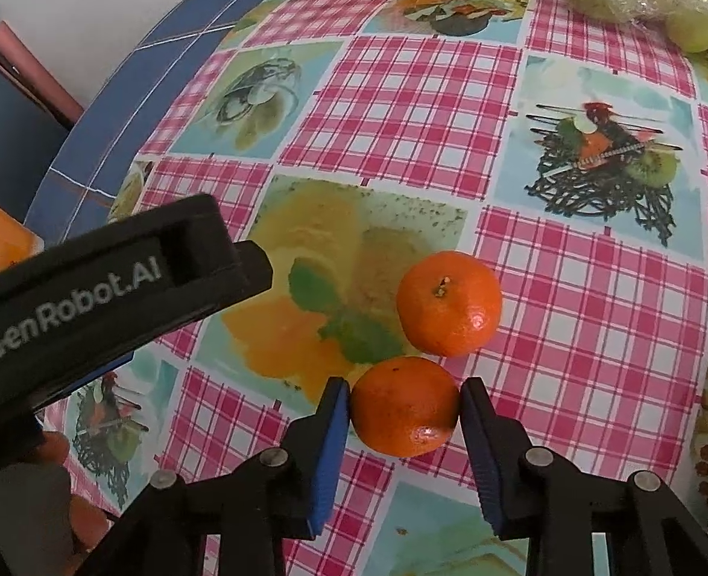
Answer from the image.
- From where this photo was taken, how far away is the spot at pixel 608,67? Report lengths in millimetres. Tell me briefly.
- About 161mm.
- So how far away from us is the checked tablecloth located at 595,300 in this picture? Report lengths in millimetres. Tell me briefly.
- The depth is 133mm.
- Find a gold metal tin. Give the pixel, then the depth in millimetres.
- I can't see the gold metal tin here.
